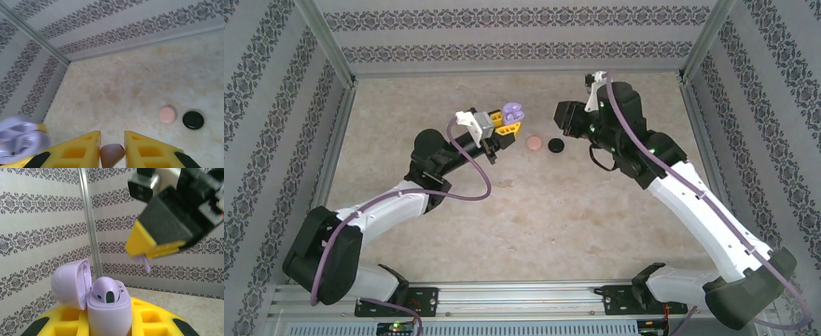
(1) In this picture, how far from the camera is the pink case seen at <167, 114> (cm)? Tell me briefly.
Solution: Estimated at 38.9 cm.
(2) Depth order question: does pixel <206, 157> come after pixel <149, 109> going away from the camera? Write 1 for yes and 0 for no.
Solution: 0
(3) Estimate depth: pixel <186, 111>. I need it in cm. Tell me briefly.
Solution: About 38.4 cm from the camera.
(4) Between the pink case seen at <167, 114> and pixel <206, 157>, how far is it (cm)? Tell me briefly.
Solution: Around 12.8 cm, point to point.
(5) Quick one: depth of pixel <122, 37> (cm)? Tell me briefly.
Solution: It's 62.6 cm away.
